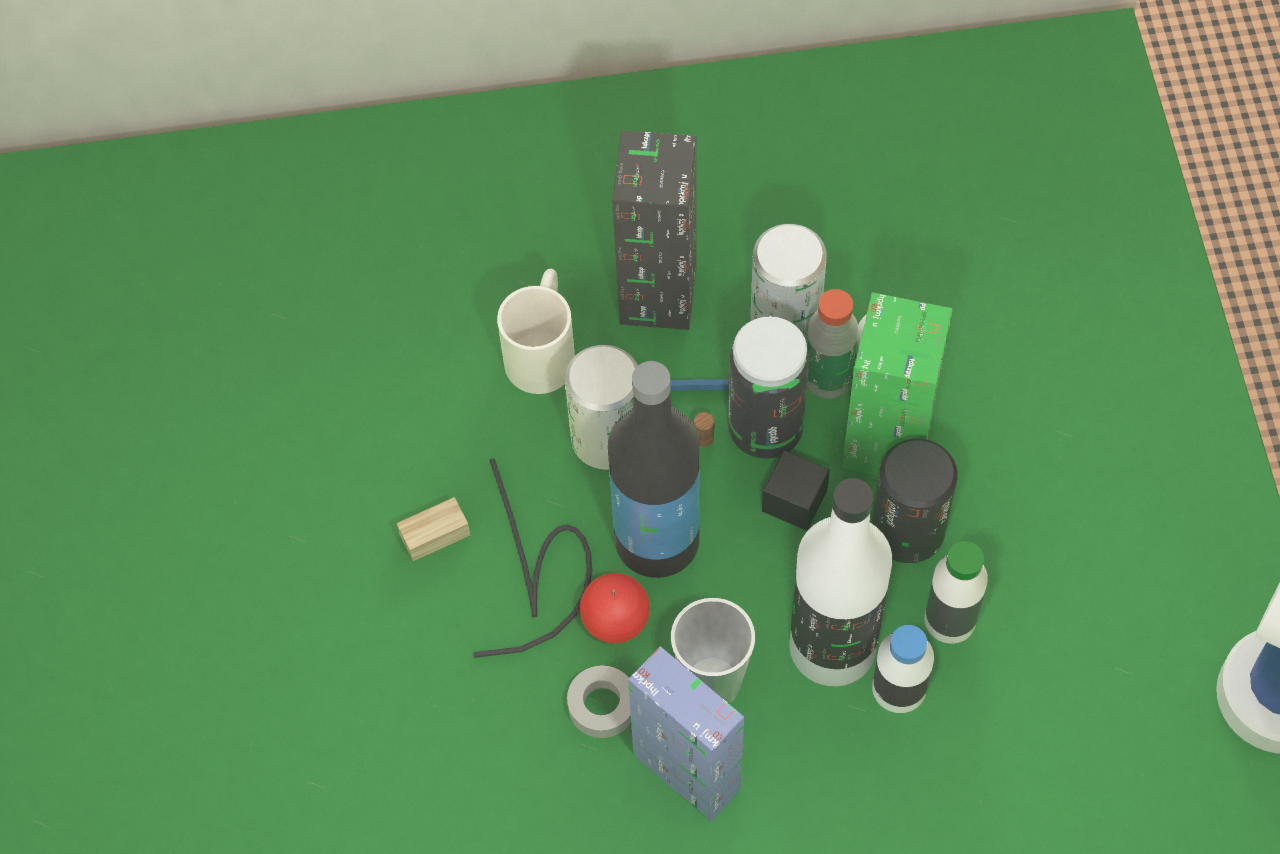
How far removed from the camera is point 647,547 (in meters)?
2.006

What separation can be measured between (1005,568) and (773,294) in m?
0.319

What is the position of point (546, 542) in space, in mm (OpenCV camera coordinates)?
(-84, 103, 2075)

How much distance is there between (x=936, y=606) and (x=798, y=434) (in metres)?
0.219

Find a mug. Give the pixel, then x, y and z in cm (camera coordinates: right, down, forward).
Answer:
(536, 336), at (-9.7, -8.5, 217.4)

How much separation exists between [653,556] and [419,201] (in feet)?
1.517

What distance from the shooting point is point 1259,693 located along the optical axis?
1950 millimetres

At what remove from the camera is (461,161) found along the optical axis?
227.1 cm

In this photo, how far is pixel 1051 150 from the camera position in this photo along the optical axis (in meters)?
2.262

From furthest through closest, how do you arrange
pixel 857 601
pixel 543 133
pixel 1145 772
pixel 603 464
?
1. pixel 543 133
2. pixel 603 464
3. pixel 1145 772
4. pixel 857 601

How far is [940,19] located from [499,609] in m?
0.769

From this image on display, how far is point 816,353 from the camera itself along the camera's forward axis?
2.077 metres

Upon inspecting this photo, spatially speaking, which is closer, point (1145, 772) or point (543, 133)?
point (1145, 772)

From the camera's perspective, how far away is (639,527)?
197.4 cm

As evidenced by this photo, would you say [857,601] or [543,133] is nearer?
[857,601]

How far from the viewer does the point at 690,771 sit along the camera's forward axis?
1888mm

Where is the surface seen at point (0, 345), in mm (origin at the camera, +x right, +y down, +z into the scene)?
(-603, -77, 2187)

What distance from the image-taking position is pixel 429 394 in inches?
84.75
